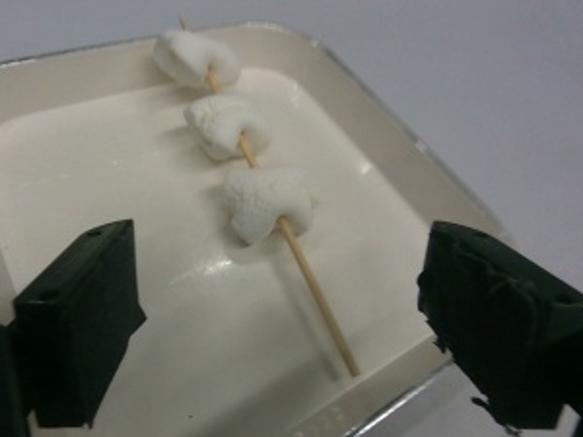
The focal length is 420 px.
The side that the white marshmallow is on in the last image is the left.
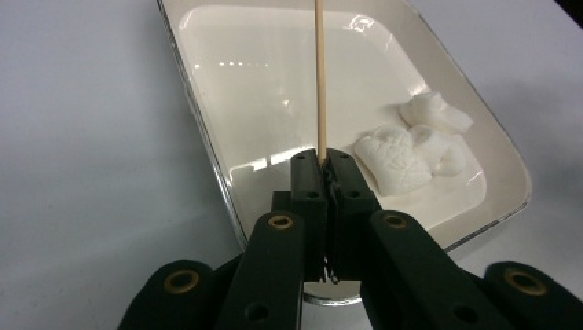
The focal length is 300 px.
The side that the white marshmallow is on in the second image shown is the right.
